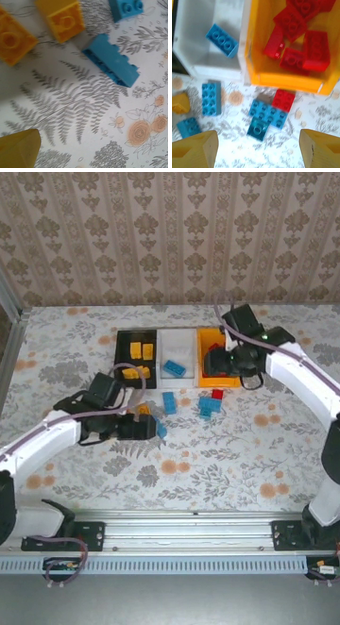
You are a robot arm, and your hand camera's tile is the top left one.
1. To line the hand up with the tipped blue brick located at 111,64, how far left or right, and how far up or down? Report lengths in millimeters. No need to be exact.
right 7 millimeters, up 29 millimeters
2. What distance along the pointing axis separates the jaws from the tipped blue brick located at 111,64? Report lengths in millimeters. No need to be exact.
approx. 63 millimeters
